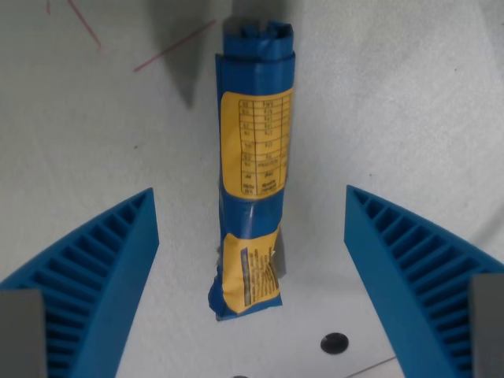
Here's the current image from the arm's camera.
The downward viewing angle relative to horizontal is 64 degrees.
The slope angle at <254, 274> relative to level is 7 degrees.
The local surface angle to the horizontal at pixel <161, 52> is 0 degrees.
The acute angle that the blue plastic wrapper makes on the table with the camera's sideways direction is 89 degrees.
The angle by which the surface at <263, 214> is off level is 23 degrees.
